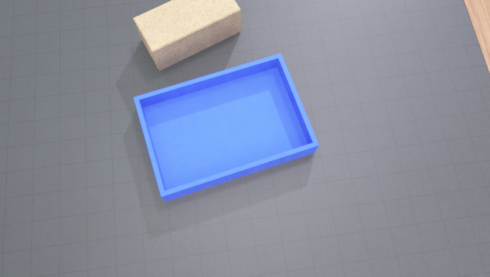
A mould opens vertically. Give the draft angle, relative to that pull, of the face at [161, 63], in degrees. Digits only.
0
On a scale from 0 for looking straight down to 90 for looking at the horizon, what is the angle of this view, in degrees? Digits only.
19
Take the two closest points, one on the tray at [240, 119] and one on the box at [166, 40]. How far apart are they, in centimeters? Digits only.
2
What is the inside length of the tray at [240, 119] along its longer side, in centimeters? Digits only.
10
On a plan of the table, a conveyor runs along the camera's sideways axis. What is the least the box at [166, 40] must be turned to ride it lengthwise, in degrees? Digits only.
29
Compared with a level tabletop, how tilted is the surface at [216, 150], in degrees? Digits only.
0
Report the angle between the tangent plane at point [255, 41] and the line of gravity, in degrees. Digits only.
90
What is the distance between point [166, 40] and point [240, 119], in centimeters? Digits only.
7
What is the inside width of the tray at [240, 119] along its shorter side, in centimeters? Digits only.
6
